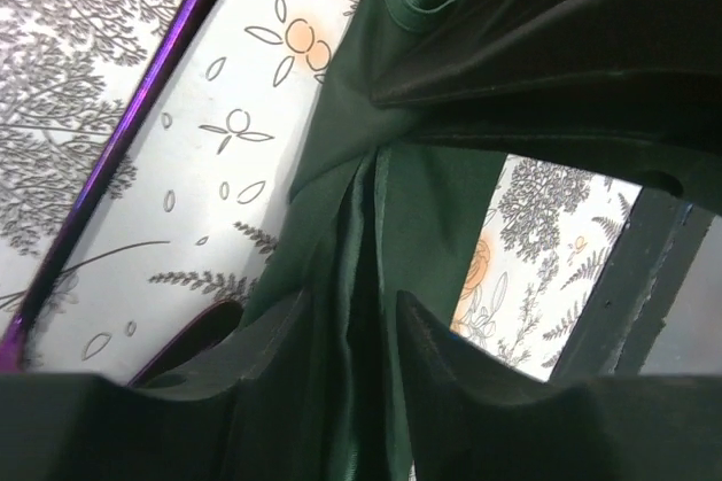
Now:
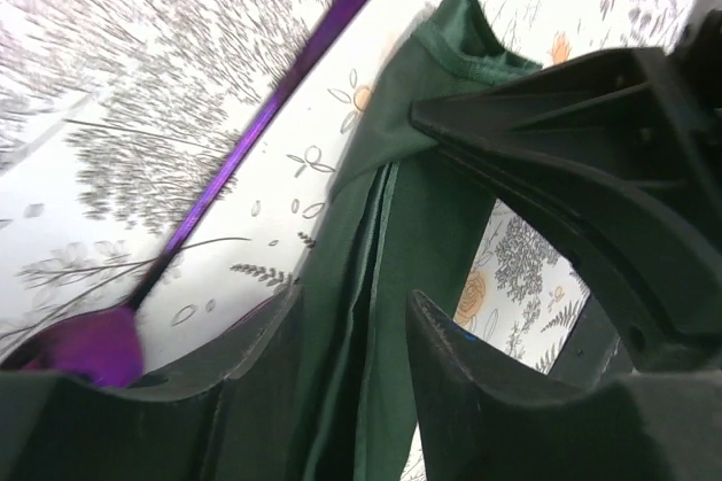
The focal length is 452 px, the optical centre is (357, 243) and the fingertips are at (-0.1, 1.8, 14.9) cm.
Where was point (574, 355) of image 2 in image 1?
[601, 307]
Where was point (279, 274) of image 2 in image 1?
[217, 278]
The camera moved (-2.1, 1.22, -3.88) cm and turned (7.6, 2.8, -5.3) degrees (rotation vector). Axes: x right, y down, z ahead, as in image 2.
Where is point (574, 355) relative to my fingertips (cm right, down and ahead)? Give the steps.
Match in image 1: (601, 307)
Lens distortion: small
Corrected for the turn = (601, 307) rotated by (-7.6, -2.8, 5.3) degrees = (571, 389)
Disparity in y = 389 - 355 = 34 px
Pixels from centre = 389 - 243 = 146 px
Depth = (focal length * move down - pixels from centre * move ahead) / disparity = (452 * 1.22 - 146 * (-3.88)) / 34 = (551.44 - (-566.48)) / 34 = 1117.92 / 34 = 32.9 cm
Right of the camera: about 16.0 cm
Down from the camera: about 8.2 cm
Offset = (right, down, depth) - fingertips = (16.0, 8.2, 32.9) - (-0.1, 1.8, 14.9) = (16.1, 6.4, 18.0) cm
Between the fingers? no
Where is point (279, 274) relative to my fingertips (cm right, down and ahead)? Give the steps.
Match in image 1: (217, 278)
Lens distortion: small
Corrected for the turn = (217, 278) rotated by (-7.6, -2.8, 5.3) degrees = (184, 326)
Disparity in x = 184 - 279 = -95 px
Pixels from centre = 184 - 357 = -173 px
Depth = (focal length * move right - pixels from centre * move ahead) / disparity = (452 * (-2.1) - (-173) * (-3.88)) / (-95) = (-949.2 - 671.24) / (-95) = -1620.44 / (-95) = 17.1 cm
Right of the camera = (x - centre x) * depth / focal length = (279 - 357) * 17.1 / 452 = -3.0 cm
Down from the camera = (y - centre y) * depth / focal length = (274 - 243) * 17.1 / 452 = 1.2 cm
Offset = (right, down, depth) - fingertips = (-3.0, 1.2, 17.1) - (-0.1, 1.8, 14.9) = (-2.9, -0.6, 2.2) cm
Between the fingers? no
